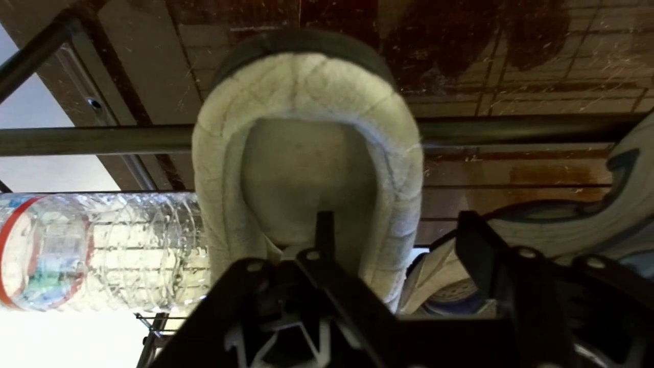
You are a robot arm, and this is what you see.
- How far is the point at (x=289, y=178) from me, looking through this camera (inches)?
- Depth: 6 inches.
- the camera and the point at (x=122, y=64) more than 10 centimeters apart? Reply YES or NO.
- YES
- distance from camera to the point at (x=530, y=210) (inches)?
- About 8 inches.
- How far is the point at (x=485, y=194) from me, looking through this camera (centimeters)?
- Its depth is about 42 centimeters.
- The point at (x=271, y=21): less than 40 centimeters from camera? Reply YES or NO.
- YES
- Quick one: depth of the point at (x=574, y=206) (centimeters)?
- 18 centimeters, roughly.
